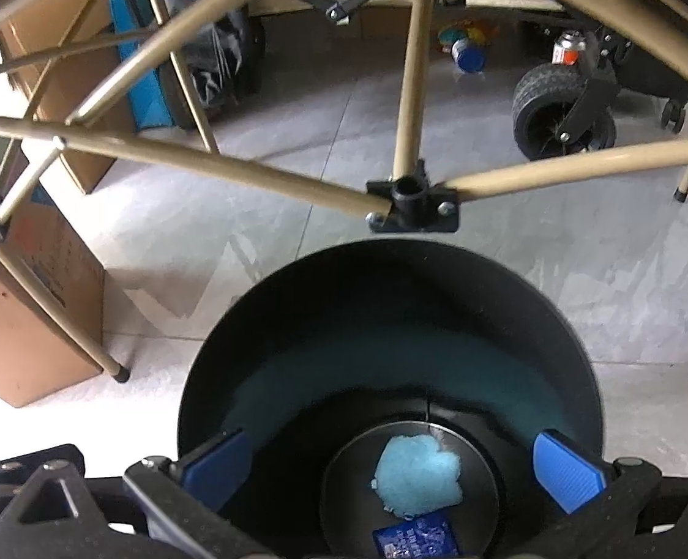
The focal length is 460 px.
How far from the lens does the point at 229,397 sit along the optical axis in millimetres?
269

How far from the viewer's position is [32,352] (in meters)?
0.514

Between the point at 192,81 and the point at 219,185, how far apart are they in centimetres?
20.5

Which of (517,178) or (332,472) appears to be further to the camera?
(332,472)

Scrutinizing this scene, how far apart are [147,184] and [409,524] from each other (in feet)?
2.609

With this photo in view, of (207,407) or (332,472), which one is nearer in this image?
(207,407)

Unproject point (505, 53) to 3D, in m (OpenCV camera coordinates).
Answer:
(0.383, -0.576, 0.984)

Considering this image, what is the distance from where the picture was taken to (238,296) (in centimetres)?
63.8

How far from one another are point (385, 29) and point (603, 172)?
110.3 cm

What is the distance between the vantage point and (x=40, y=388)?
1.870ft

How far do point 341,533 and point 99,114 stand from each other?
0.426 metres

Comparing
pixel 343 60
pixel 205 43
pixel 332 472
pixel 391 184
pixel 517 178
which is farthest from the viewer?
pixel 343 60

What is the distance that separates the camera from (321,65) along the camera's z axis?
1053mm

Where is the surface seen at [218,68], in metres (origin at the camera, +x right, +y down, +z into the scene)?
(-0.221, -0.362, 0.701)

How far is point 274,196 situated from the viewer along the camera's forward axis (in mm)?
757

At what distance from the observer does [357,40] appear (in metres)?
1.125

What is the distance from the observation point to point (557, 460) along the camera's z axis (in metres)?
0.104

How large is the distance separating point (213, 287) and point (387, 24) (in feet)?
2.870

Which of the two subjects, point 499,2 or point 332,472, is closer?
point 332,472

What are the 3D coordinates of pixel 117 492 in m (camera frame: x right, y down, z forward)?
(-0.047, 0.041, 0.077)

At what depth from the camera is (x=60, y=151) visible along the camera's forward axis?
25.8 centimetres

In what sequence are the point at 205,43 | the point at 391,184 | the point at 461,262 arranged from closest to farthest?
the point at 391,184
the point at 461,262
the point at 205,43

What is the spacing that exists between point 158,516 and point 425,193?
200mm
